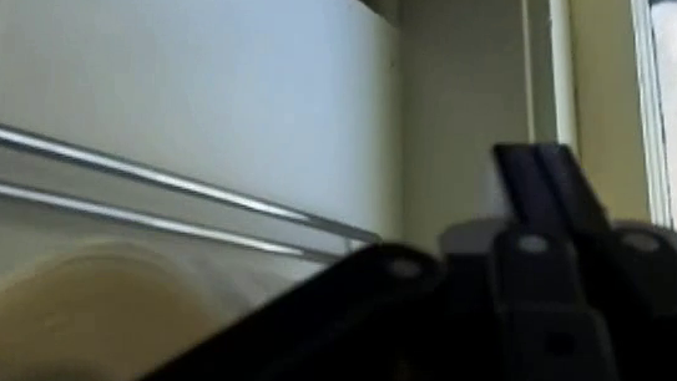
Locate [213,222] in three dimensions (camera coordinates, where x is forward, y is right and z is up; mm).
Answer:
(361, -49, -12)

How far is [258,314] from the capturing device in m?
0.113

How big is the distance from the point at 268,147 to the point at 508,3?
0.198 meters

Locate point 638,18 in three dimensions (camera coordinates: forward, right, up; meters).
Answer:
(0.555, 0.186, 0.107)

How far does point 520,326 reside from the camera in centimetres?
10.1

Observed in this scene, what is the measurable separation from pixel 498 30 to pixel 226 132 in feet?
0.705

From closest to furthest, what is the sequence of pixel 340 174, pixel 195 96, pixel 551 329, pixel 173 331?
pixel 551 329 < pixel 173 331 < pixel 195 96 < pixel 340 174

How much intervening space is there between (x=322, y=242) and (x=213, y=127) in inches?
3.32

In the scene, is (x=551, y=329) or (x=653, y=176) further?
(x=653, y=176)

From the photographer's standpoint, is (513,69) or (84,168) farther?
(513,69)

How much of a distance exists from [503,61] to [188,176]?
0.781ft

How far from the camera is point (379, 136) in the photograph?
528mm

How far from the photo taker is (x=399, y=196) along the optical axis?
0.544 m

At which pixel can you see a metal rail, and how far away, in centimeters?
[92,157], 29.8 centimeters

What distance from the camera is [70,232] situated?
29.8 cm

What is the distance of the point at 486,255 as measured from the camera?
12.9cm

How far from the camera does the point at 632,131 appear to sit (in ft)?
1.766

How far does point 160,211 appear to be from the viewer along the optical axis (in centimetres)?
33.3
